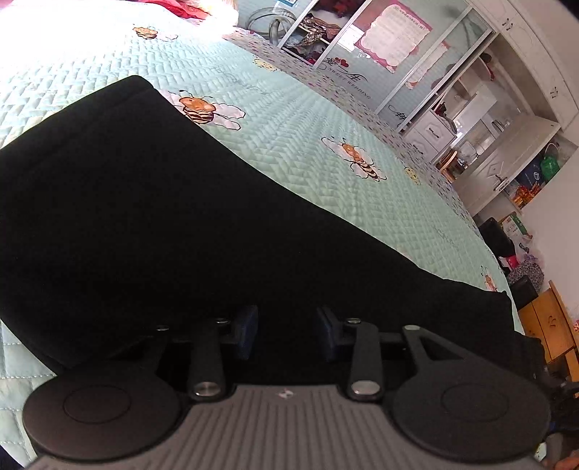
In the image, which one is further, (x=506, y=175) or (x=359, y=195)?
(x=506, y=175)

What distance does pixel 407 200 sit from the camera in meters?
0.532

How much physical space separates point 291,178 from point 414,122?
93.18 inches

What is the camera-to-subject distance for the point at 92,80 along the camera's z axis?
0.209 meters

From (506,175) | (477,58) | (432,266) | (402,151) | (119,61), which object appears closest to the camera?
(119,61)

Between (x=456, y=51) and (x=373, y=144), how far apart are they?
205.3cm

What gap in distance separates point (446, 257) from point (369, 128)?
61.6 cm

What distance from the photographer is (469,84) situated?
185.1 cm

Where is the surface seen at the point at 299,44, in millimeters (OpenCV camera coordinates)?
(143, -1784, 1905)

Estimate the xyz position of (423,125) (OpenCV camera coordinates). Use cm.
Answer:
(125.7, -107.5, 202.1)

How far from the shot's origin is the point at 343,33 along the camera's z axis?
1.703m

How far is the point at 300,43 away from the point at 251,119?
2.246 metres

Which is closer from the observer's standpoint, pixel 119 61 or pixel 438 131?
pixel 119 61

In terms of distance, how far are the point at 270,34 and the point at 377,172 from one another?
2.178 meters

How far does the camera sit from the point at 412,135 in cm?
210.9

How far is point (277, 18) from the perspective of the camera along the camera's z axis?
1728 mm

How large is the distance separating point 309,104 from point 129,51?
43.0 cm

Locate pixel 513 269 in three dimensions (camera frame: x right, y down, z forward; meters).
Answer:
(1.627, 0.172, 1.380)

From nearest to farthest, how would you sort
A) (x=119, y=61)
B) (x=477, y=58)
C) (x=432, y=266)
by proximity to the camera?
(x=119, y=61) → (x=432, y=266) → (x=477, y=58)

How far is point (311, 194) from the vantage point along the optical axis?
0.300 metres

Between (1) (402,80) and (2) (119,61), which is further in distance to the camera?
(1) (402,80)

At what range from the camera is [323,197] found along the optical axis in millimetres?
312

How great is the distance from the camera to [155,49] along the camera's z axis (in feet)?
1.156
